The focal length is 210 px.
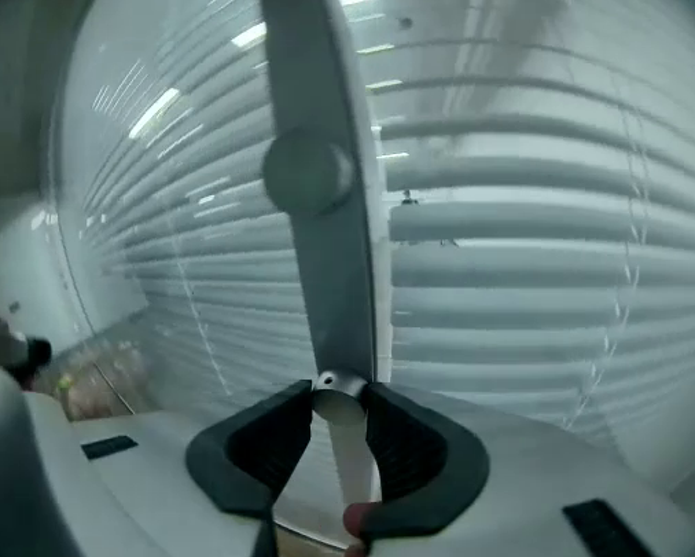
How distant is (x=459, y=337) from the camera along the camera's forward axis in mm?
110

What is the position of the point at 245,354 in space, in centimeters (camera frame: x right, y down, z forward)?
(-9.2, 6.8, 16.9)

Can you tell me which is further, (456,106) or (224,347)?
(224,347)

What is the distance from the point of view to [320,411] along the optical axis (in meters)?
0.10

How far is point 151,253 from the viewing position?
173mm

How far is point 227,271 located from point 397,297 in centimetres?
12.3

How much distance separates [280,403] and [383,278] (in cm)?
8.2

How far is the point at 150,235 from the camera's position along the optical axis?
0.17 meters

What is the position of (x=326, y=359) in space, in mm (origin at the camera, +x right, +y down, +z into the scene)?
(-11, 44, 108)

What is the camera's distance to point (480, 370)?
0.11 metres

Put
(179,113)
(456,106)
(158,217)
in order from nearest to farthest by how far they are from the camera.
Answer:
(456,106), (179,113), (158,217)

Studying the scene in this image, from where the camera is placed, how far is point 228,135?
0.359 ft

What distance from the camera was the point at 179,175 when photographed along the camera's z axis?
129mm

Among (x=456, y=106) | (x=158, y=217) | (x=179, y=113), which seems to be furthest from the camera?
(x=158, y=217)

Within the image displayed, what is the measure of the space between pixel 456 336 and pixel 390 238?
0.222ft

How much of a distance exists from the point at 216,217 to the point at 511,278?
0.19 m

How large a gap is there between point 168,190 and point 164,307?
0.14 metres

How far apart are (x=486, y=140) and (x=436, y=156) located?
0.03 m

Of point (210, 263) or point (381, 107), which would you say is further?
point (210, 263)

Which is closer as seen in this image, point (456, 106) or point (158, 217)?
point (456, 106)

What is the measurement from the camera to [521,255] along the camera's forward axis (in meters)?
0.09

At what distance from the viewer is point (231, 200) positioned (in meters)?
0.12

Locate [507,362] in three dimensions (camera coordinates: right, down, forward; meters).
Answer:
(0.098, 0.051, 0.104)
